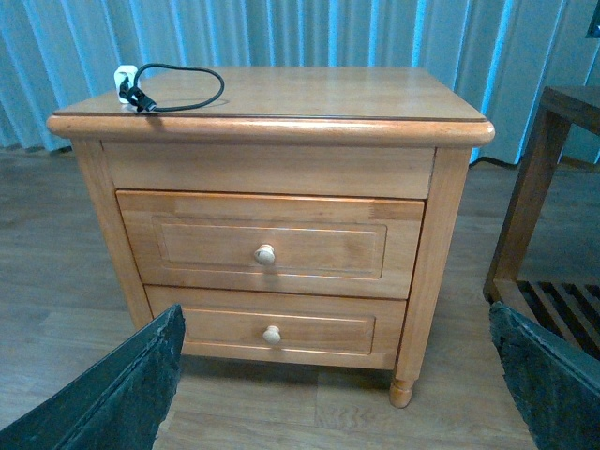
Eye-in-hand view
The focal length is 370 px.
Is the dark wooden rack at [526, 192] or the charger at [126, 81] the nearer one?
The closer one is the charger.
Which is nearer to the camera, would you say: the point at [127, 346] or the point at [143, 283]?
The point at [127, 346], by the look of it.
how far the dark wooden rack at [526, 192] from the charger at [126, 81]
Estimated: 0.748 metres.
